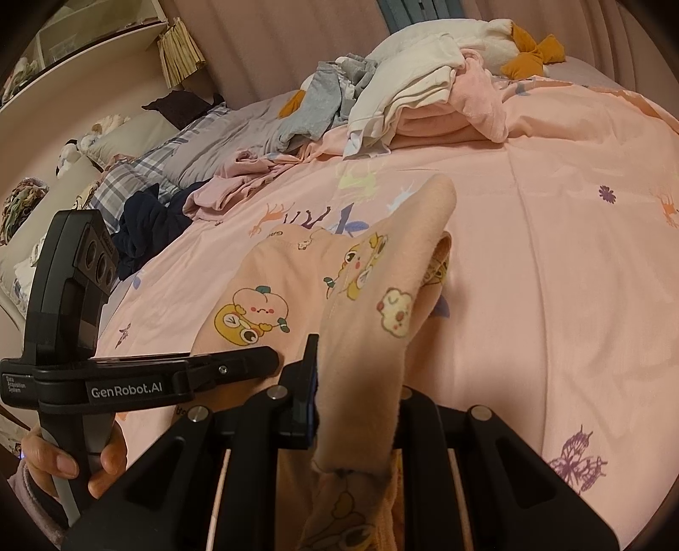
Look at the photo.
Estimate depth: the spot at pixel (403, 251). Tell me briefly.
Looks like 75 millimetres.
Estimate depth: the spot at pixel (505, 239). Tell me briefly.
Looks like 193 millimetres.
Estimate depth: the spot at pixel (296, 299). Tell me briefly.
Looks like 177 millimetres.
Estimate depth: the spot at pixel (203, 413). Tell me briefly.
Looks like 66 millimetres.
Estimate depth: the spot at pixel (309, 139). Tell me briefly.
Looks like 478 millimetres.
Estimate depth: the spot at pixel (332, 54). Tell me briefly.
Looks like 894 millimetres.
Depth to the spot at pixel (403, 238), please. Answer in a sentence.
The spot at pixel (403, 238) sits about 79 millimetres away.
